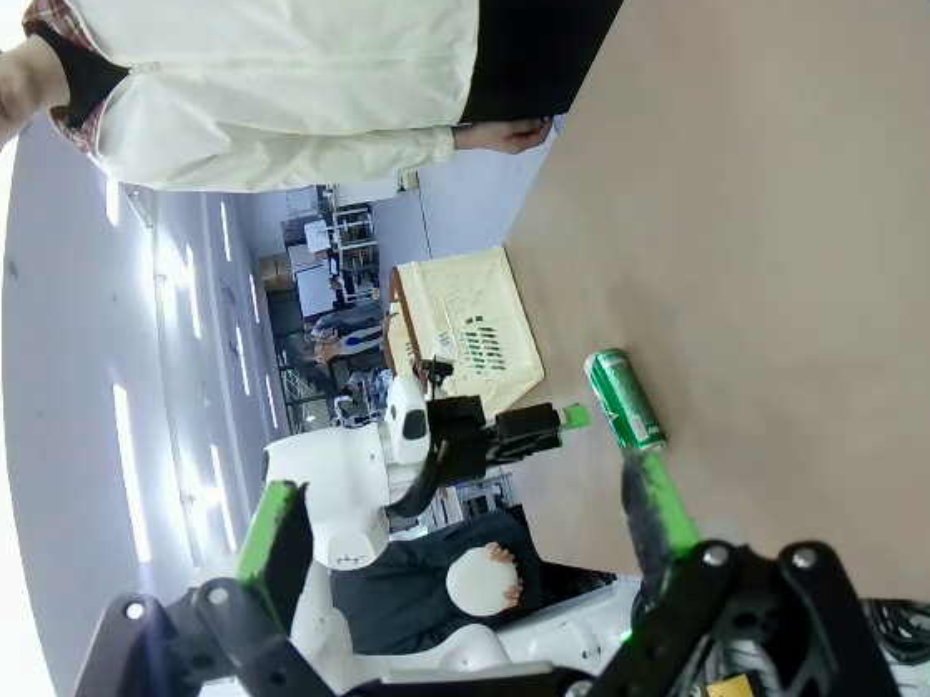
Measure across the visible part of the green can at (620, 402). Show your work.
Physical size ≈ 5.2 cm
Edges: (604, 410), (644, 392)
Size in the image = √((644 - 604)² + (410 - 392)²) = 44 px
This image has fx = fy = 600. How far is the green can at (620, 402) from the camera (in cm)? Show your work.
Distance = focal length · physical size / size in the image = 600 · 5.2 / 44 = 70.9 cm
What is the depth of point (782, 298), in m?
0.441
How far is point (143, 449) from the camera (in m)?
3.326
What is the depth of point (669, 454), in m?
0.658
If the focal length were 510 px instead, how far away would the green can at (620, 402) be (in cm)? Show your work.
Distance = focal length · physical size / size in the image = 510 · 5.2 / 44 = 60.3 cm
